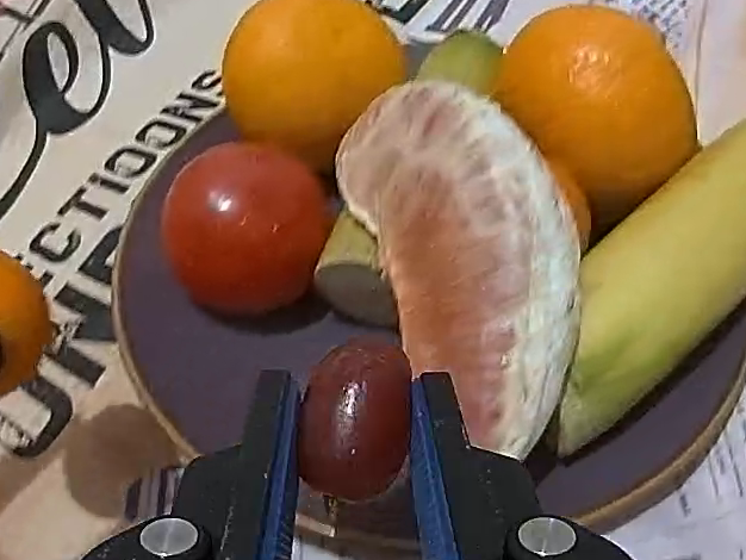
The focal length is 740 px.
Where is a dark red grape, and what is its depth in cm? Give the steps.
Pixel: (356, 420)
Opposite edges: (349, 502), (360, 338)
Span in pixels = √((360 − 349)² + (502 − 338)²) = 164 px
True span ≈ 2.7 cm
Depth = focal length × true span / span in pixels = 740 × 2.7 / 164 = 12.2 cm
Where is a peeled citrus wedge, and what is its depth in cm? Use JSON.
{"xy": [476, 241], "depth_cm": 15.9}
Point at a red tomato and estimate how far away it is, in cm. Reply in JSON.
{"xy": [249, 225], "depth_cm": 19.4}
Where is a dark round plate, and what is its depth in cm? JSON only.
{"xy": [225, 384], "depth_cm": 19.8}
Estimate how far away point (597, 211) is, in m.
0.200
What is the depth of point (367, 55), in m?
0.234
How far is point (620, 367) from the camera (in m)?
0.160
